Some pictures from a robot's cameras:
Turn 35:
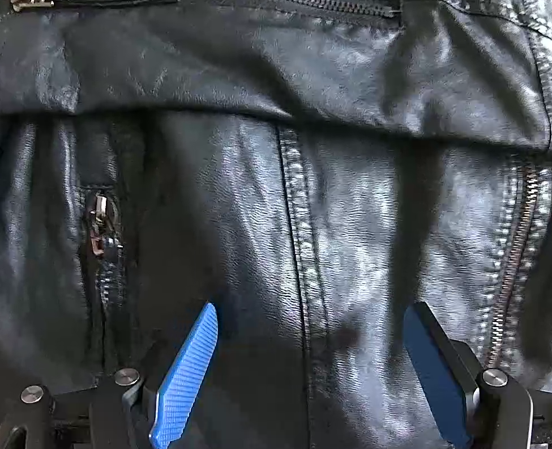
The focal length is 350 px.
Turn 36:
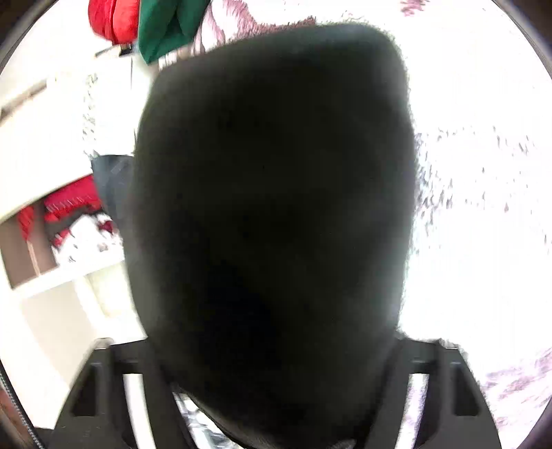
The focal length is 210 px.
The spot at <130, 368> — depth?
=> About 2.1 inches.
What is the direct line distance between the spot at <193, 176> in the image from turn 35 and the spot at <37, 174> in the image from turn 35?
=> About 3.4 inches.
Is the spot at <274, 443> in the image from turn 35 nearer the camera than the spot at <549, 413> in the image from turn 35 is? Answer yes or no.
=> No.
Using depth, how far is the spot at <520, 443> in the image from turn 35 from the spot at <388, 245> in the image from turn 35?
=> About 3.7 inches.
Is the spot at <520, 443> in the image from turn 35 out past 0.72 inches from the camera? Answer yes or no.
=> Yes.
